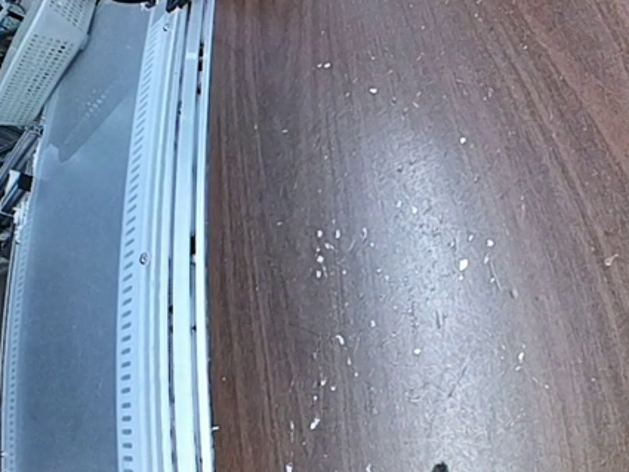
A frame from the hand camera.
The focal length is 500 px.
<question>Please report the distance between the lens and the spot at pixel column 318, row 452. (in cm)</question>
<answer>24.4</answer>
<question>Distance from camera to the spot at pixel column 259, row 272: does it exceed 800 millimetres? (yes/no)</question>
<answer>No</answer>
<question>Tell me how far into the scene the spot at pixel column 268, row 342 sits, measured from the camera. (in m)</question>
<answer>0.289</answer>
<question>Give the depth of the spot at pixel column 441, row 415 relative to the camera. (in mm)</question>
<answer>206</answer>
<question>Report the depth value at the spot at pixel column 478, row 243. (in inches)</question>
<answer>8.5</answer>
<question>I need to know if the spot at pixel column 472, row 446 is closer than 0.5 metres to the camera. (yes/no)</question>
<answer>Yes</answer>
